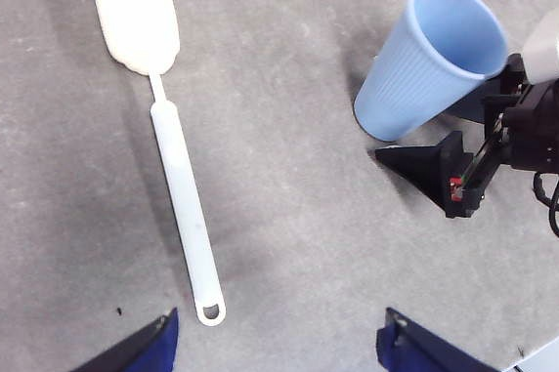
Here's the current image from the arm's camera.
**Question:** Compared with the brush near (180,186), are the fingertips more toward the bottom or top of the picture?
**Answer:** bottom

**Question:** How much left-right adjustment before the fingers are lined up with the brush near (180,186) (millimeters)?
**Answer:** 73 mm left

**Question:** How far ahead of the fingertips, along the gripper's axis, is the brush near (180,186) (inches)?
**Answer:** 8 in

